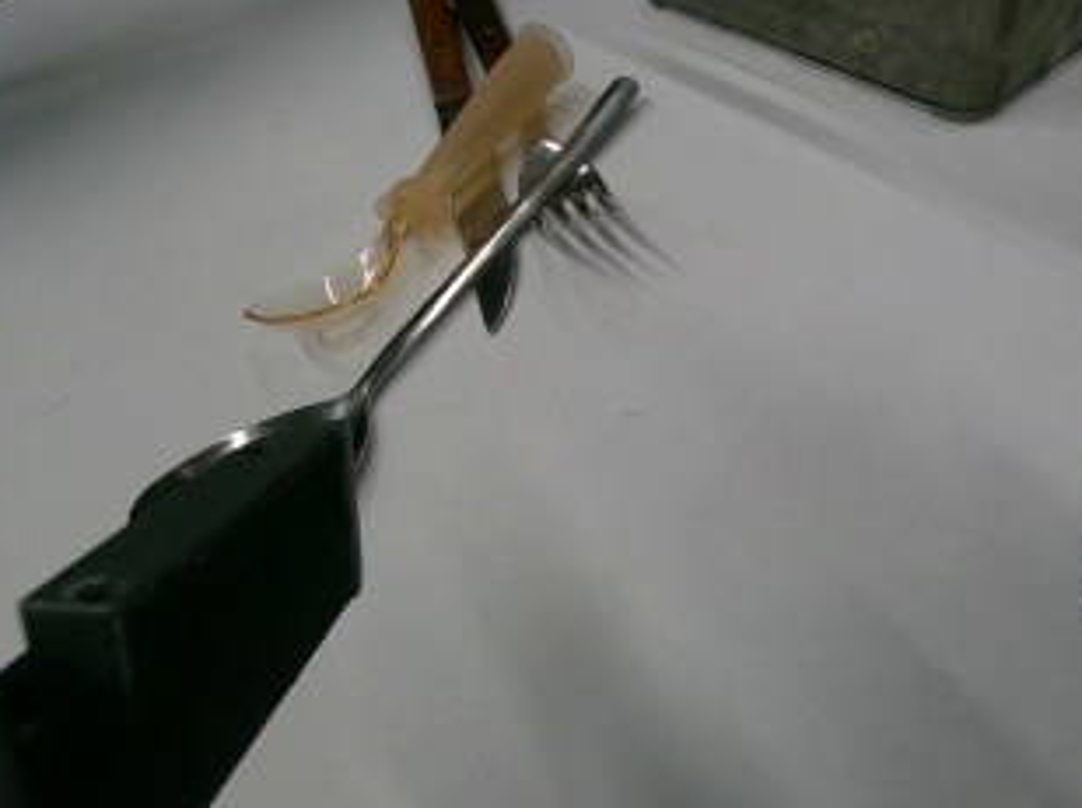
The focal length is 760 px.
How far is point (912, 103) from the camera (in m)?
0.219
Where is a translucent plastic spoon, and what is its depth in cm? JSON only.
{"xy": [327, 299], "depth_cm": 20.7}
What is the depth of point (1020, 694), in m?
0.116
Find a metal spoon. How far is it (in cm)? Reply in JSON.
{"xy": [586, 141], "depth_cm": 22.7}
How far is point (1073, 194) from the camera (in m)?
0.184
